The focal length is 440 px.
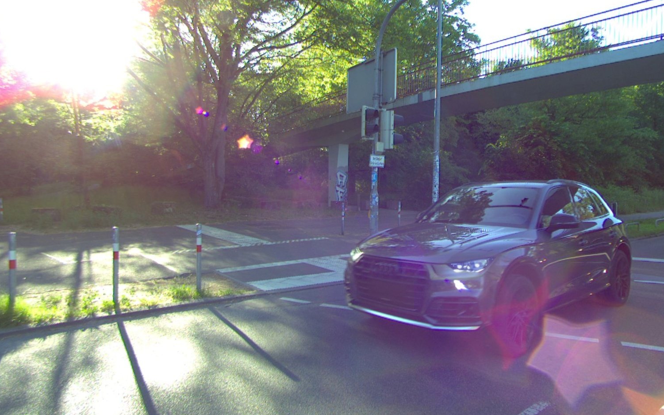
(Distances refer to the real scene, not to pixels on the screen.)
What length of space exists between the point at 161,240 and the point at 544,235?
29.7 feet

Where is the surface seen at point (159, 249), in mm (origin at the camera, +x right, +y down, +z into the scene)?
(-3869, 906, 9784)

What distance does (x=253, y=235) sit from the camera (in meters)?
12.4

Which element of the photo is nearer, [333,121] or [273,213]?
[273,213]

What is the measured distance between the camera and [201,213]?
17663mm

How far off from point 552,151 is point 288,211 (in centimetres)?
1356

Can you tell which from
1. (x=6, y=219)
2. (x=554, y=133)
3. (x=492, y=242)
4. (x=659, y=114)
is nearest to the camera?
(x=492, y=242)

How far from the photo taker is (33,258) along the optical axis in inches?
333

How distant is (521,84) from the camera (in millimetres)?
17037

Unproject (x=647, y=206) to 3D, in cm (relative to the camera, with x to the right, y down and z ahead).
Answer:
(2156, -6, 3050)

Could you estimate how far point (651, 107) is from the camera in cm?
4621

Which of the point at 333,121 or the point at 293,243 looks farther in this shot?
the point at 333,121

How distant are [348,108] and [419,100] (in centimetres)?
1091

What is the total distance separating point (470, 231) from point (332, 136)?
2265 cm

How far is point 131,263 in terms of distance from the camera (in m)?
8.31

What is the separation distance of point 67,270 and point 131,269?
1.04 m

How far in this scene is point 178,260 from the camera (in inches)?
333

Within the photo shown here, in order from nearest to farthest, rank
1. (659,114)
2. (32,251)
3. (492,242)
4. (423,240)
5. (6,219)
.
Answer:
1. (492,242)
2. (423,240)
3. (32,251)
4. (6,219)
5. (659,114)

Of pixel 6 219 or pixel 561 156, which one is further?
pixel 561 156

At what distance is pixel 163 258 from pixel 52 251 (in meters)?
2.62

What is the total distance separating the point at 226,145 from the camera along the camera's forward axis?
72.1ft

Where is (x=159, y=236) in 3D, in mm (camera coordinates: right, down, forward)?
(-4577, 748, 11557)

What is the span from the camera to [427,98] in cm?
1954
